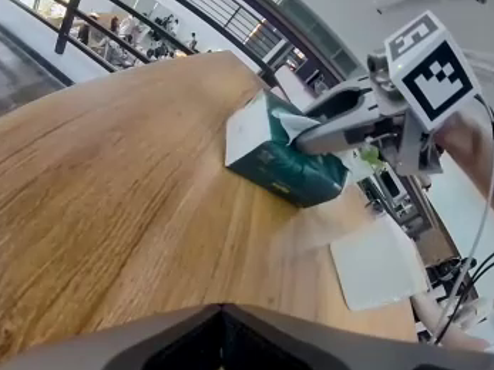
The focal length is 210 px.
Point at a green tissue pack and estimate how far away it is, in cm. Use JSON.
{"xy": [261, 130], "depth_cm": 22.2}
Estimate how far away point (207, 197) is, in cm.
20.6
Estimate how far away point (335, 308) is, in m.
0.251
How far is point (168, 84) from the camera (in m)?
0.270
